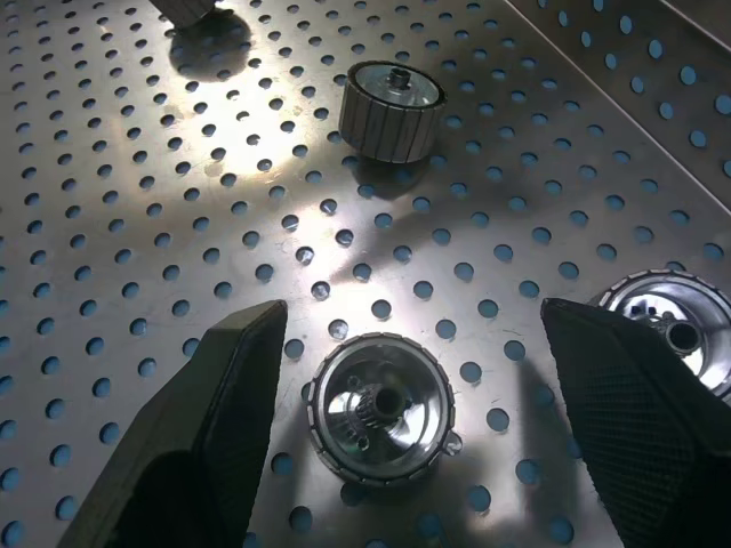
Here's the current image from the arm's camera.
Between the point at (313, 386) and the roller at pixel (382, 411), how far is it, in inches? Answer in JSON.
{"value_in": 0.8}
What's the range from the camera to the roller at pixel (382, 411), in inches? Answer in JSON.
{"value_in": 4.4}
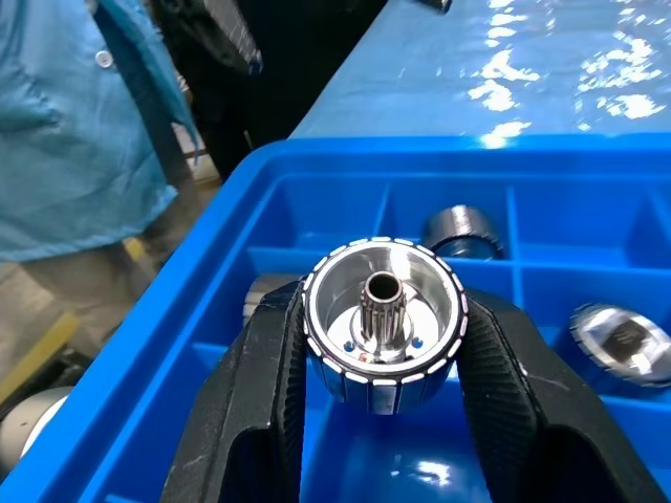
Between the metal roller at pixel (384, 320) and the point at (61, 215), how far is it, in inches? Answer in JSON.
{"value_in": 24.6}
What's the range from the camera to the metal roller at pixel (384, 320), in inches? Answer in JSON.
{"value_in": 3.1}
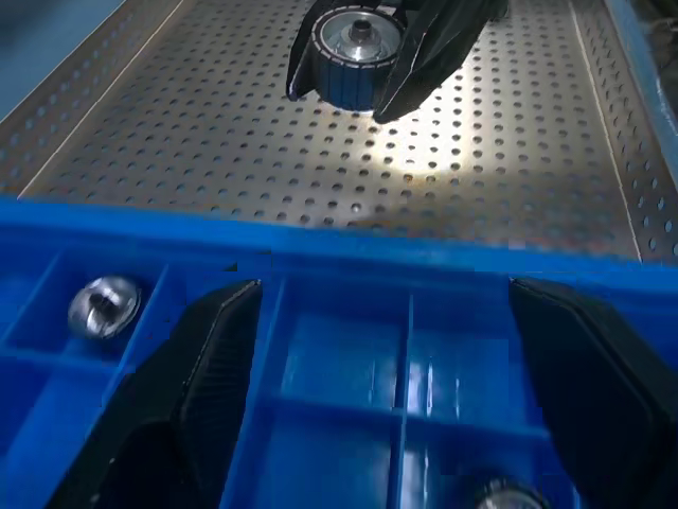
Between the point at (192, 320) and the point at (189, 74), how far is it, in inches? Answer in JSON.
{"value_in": 13.6}
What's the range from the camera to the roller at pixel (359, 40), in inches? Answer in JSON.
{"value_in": 6.3}
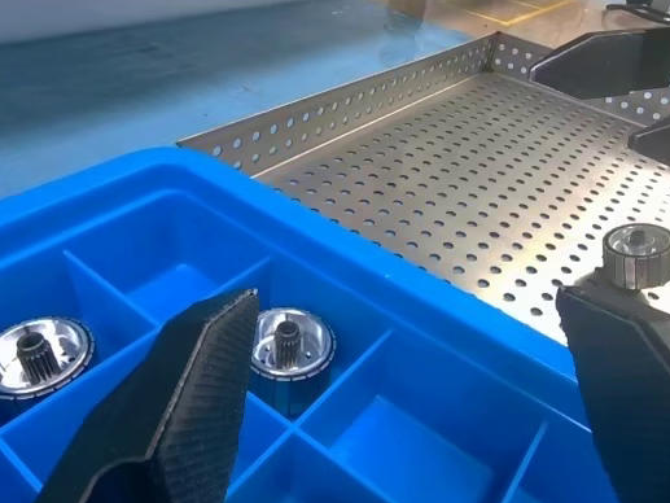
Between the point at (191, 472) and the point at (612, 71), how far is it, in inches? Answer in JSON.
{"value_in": 9.5}
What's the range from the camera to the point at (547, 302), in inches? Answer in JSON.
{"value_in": 10.2}
